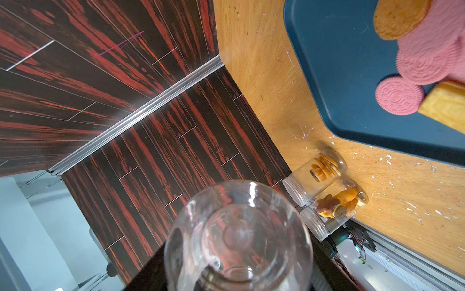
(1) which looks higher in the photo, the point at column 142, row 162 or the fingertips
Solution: the point at column 142, row 162
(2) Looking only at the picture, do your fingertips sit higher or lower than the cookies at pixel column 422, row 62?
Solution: lower
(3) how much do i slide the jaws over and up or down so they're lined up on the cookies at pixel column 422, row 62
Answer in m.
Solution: 0.157 to the right, then 0.084 up
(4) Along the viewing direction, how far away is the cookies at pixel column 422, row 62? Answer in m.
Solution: 0.137
